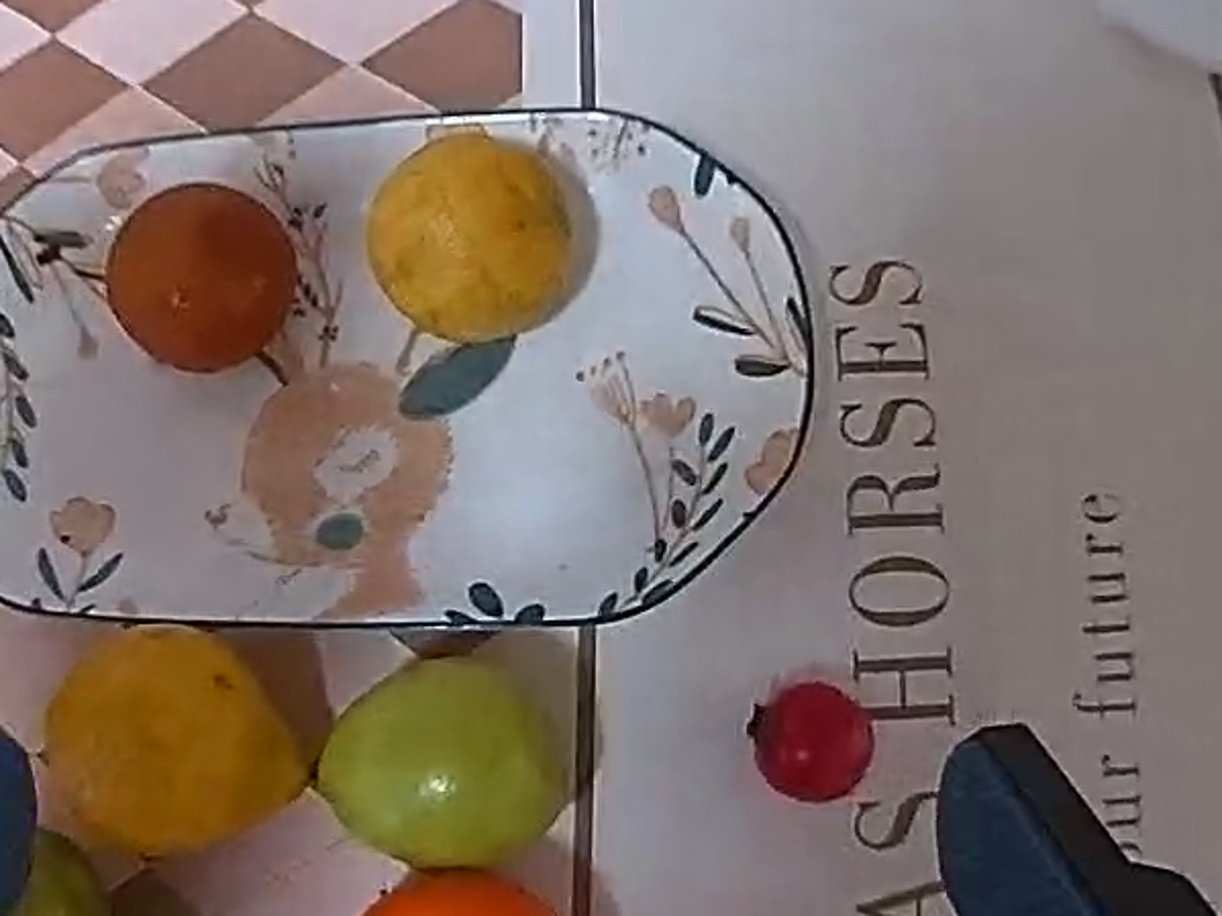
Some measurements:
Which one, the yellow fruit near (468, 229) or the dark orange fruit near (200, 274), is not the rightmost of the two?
the dark orange fruit
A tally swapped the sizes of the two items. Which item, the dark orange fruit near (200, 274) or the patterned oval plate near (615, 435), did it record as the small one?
the patterned oval plate
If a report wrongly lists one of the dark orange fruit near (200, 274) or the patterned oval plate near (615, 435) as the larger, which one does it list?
the dark orange fruit
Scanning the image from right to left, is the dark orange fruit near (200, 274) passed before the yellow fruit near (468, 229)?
no
